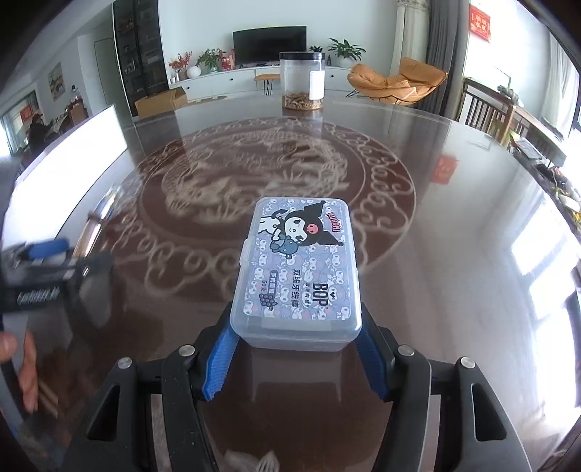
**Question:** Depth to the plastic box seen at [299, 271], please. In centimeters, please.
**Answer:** 9.9 centimeters

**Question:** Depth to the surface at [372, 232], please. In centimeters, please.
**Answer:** 16.9 centimeters

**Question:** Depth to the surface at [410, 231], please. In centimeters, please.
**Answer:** 16.9 centimeters

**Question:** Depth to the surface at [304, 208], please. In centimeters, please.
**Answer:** 12.0 centimeters

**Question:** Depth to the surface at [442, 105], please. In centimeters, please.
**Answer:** 164.9 centimeters

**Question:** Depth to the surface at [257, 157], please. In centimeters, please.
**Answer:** 24.4 centimeters

